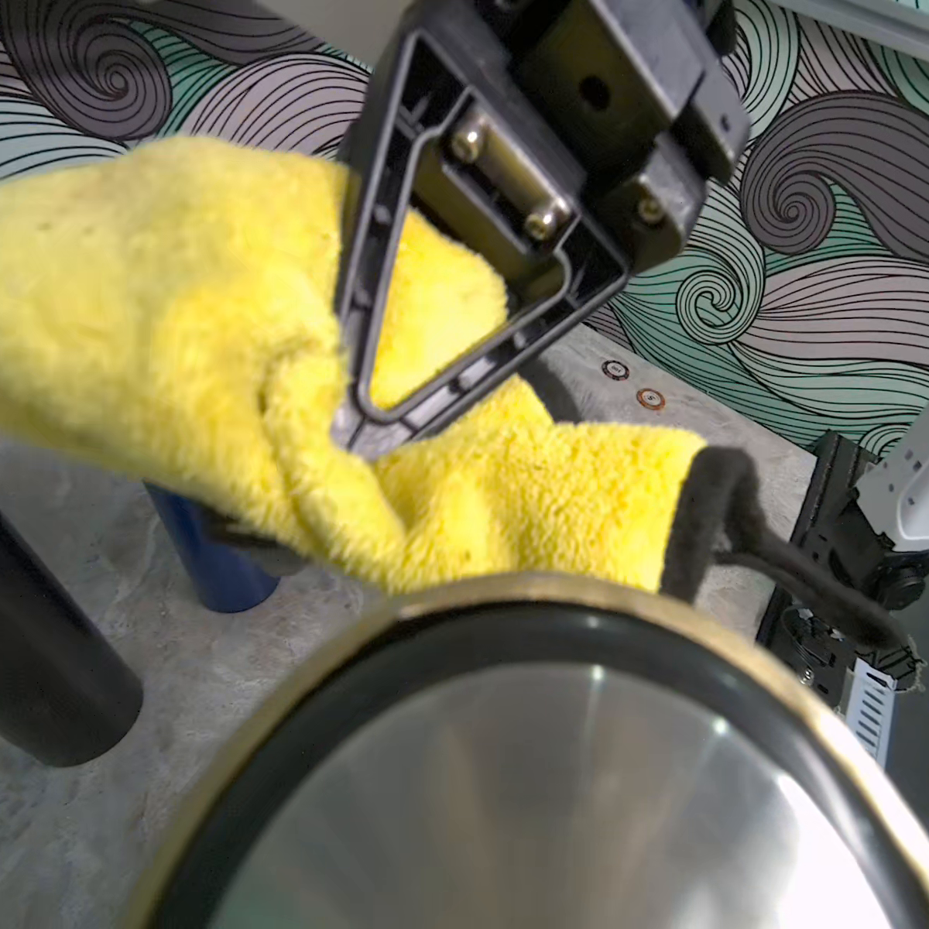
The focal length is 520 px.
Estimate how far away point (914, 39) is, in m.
0.515
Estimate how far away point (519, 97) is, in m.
0.107
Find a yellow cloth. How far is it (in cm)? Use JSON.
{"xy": [101, 307], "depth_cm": 8.1}
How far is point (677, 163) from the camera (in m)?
0.110
